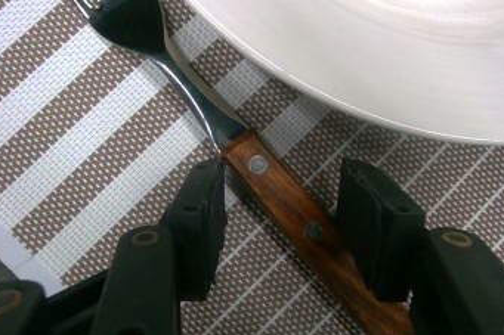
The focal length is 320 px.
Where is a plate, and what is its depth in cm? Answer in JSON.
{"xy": [447, 70], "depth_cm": 8.6}
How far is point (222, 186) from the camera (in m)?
0.088
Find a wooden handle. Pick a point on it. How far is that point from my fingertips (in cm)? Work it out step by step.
Where the fingertips would meet: at (282, 195), depth ≈ 11.2 cm
Wooden handle: at (293, 208), depth ≈ 9.2 cm
Forward = object depth − fingertip depth = 9.2 − 11.2 = -2.0 cm
Right of the fingertips ≈ 0.2 cm
Down from the fingertips ≈ 0.3 cm
Distance = √(forward² + right² + down²) = √((-2.0)² + 0.2² + 0.3²) = 2.0 cm
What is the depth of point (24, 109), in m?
0.108
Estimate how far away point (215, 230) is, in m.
0.079
